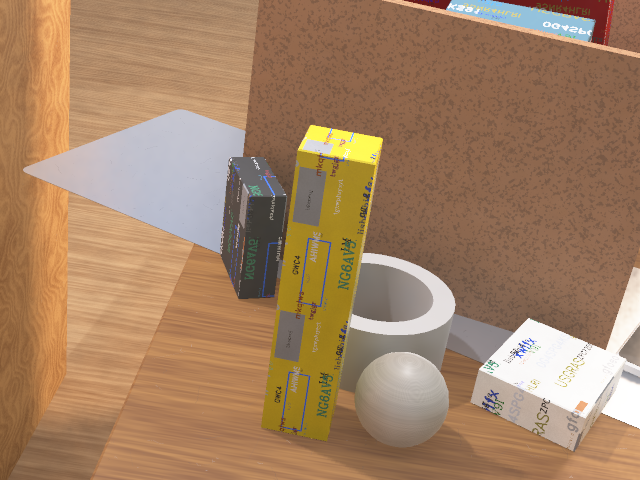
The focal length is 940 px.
nearest pick (the surface at (427, 211), the ball near (401, 399)) - the ball near (401, 399)
real distance the box near (319, 278) to the ball near (401, 399) - 87 mm
the box near (319, 278) depth estimate - 518 mm
Euclidean distance the surface at (427, 211) to the surface at (548, 195) - 89 mm
spatial distance the surface at (377, 360) to the surface at (212, 393) - 110 mm
